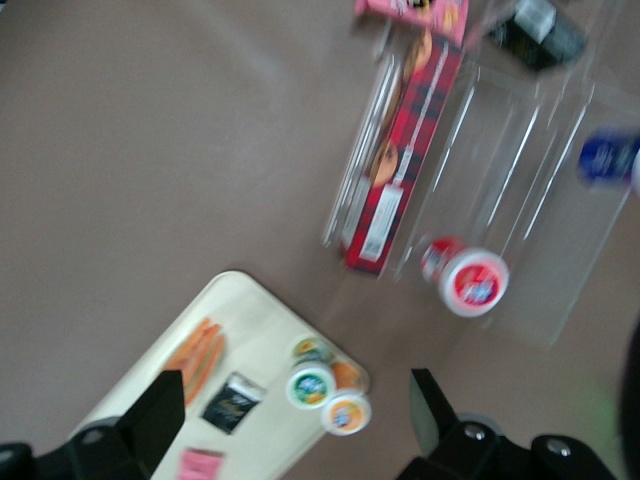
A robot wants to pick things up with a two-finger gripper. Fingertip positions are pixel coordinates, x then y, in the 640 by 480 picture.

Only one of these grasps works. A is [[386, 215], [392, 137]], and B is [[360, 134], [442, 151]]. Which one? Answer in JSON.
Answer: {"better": "B", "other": "too_narrow"}

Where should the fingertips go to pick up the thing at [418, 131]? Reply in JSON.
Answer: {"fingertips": [[365, 151], [423, 171]]}

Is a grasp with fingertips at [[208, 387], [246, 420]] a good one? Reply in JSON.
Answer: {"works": true}

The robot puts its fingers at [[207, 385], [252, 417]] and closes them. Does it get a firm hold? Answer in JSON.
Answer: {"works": true}

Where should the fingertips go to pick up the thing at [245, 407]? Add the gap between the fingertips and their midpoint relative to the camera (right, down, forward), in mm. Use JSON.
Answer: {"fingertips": [[211, 384], [253, 412]], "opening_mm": 73, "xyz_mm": [-129, 222, 539]}

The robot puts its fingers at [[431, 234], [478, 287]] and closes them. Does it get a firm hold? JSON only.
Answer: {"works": false, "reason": "finger_hits_object"}

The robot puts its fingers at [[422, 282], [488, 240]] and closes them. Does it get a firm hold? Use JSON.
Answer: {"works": true}

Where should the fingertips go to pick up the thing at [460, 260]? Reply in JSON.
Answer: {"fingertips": [[435, 308], [493, 242]]}

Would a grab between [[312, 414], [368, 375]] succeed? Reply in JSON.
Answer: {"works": true}

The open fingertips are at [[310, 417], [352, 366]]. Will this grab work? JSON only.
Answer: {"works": true}

